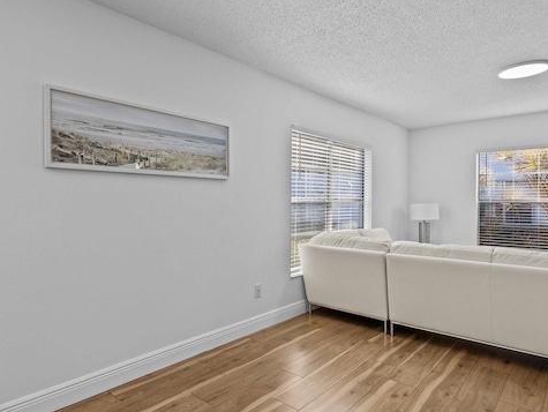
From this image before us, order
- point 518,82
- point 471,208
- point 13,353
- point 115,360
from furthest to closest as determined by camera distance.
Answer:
point 471,208, point 518,82, point 115,360, point 13,353

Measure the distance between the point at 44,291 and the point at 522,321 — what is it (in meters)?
3.16

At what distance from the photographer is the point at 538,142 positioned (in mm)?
5011

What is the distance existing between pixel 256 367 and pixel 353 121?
3379 mm

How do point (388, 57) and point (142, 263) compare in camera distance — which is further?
point (388, 57)

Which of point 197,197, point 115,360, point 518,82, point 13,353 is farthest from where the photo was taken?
point 518,82

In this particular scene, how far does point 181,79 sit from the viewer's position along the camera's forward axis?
2.75 metres

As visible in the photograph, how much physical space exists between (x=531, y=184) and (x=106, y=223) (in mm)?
5500

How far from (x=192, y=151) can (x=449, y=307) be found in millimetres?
2396

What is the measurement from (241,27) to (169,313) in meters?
2.16

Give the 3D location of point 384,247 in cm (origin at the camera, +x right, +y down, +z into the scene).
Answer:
(101, 38, 332)

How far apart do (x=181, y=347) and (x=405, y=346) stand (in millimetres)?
1840

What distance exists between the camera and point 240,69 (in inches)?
127

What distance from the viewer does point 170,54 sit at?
2677 mm

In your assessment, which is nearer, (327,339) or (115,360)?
(115,360)

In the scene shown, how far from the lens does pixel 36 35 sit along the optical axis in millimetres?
2030

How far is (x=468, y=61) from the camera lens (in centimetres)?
322

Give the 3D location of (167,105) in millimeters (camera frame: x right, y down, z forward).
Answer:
(-785, -740, 2653)

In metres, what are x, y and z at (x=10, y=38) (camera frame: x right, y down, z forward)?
(-1.43, -0.91, 1.94)

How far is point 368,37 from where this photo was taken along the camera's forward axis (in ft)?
9.06

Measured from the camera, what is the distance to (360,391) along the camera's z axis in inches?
90.6

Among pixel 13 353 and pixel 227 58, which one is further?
pixel 227 58

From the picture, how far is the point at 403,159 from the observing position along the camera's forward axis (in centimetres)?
604
